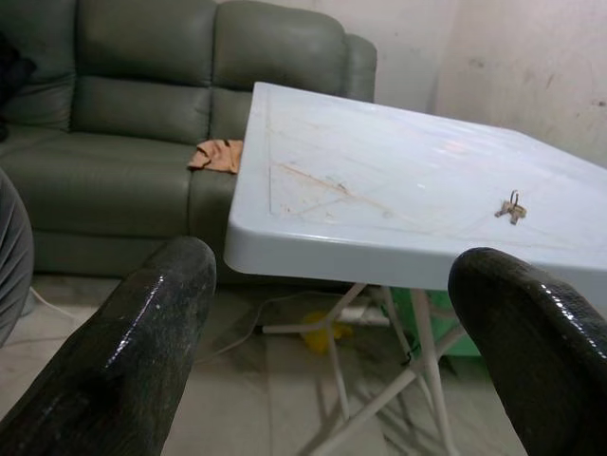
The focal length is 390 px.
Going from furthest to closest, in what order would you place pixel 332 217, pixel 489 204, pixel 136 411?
pixel 489 204
pixel 332 217
pixel 136 411

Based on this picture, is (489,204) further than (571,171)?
No

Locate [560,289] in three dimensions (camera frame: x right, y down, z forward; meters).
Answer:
(0.048, 0.012, 0.073)

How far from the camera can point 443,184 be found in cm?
51.7

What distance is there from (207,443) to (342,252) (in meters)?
0.759

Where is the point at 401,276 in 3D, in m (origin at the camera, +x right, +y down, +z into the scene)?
(0.083, 0.044, 0.344)

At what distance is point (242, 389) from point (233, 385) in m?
0.026

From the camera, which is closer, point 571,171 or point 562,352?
point 562,352

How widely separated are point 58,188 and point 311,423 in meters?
0.886

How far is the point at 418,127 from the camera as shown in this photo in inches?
32.82

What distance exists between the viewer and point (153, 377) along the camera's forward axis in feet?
0.217

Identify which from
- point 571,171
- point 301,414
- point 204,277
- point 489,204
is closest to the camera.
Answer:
point 204,277

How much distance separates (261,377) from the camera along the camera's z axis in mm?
1050

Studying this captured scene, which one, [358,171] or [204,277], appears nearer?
[204,277]

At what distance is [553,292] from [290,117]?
671 millimetres

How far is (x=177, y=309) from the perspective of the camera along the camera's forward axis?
75mm

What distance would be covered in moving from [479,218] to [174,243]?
1.325 ft

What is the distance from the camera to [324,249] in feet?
1.072

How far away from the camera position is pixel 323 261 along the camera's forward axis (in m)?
0.330

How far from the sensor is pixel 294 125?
663 mm

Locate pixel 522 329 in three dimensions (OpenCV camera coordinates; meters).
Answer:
(0.041, 0.020, 0.074)

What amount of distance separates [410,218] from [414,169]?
181 mm

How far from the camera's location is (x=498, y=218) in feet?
1.443
